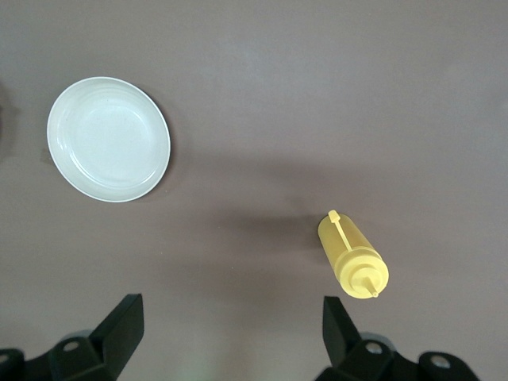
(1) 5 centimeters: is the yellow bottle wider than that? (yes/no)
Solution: yes
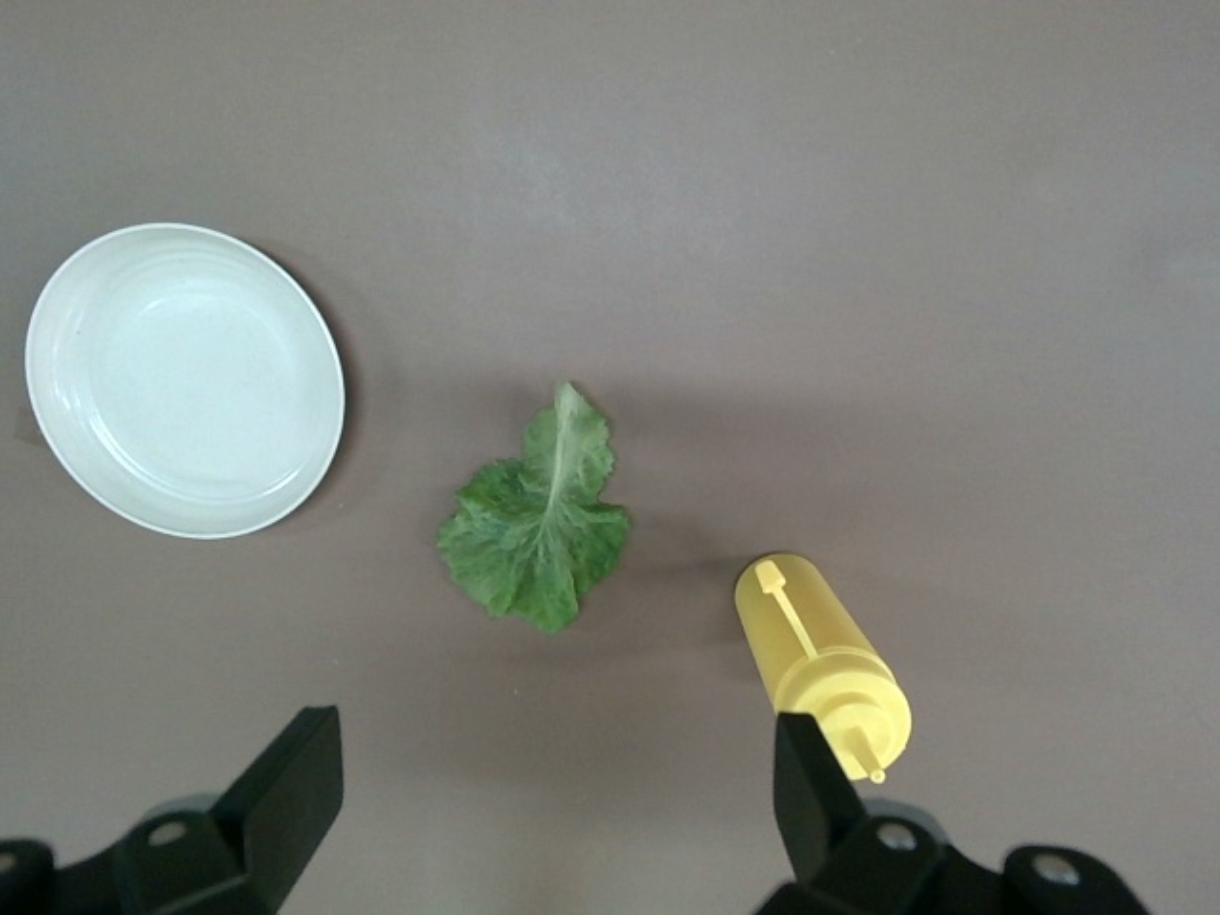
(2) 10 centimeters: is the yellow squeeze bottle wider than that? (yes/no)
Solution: no
